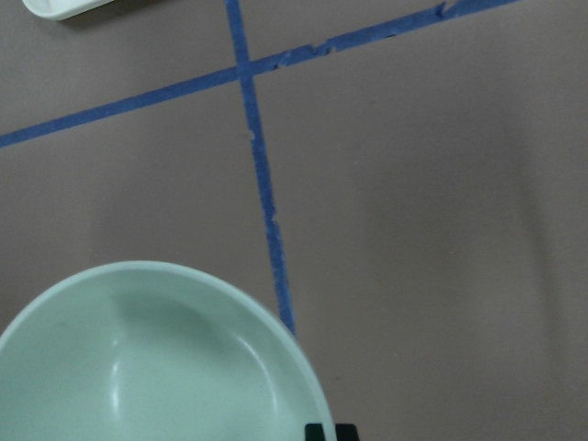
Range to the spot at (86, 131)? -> 33.0 cm
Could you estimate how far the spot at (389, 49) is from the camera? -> 26.6 cm
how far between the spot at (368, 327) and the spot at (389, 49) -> 17.6 cm
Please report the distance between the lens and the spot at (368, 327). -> 27.5 cm
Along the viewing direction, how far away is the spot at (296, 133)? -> 28.4 cm
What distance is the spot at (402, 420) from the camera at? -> 27.0 cm
